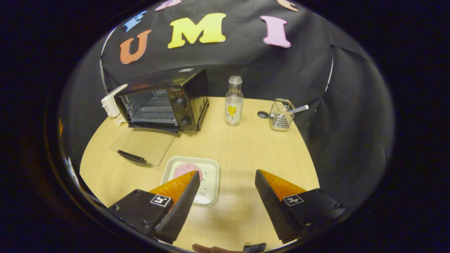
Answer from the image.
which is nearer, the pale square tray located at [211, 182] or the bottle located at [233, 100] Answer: The pale square tray.
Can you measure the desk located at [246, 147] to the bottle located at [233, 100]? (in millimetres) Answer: 190 millimeters.
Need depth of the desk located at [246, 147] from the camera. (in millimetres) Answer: 381 millimeters.
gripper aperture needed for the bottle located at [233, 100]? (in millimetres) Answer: 63 millimeters.
